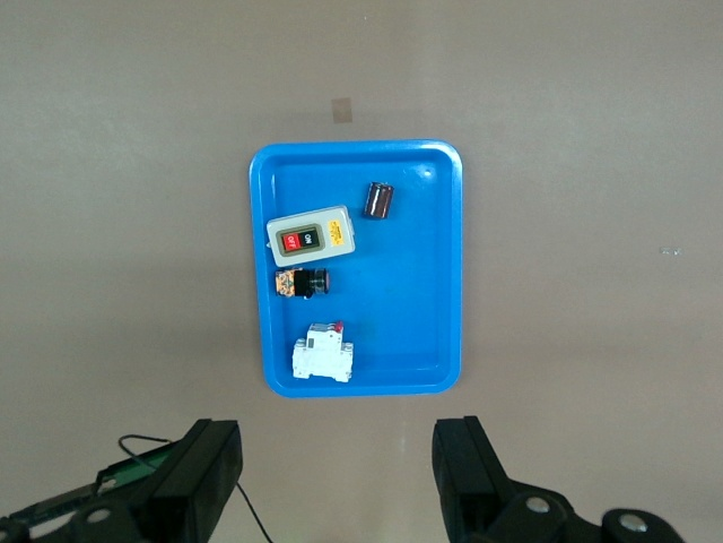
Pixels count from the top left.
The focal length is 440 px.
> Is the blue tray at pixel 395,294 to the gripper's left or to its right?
right
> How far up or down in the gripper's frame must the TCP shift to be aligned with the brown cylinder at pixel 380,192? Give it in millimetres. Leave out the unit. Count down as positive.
-132
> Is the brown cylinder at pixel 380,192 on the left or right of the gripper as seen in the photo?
right
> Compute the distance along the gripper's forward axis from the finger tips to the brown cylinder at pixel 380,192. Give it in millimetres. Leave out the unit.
392
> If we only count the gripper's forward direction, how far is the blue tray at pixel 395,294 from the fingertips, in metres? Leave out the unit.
0.43
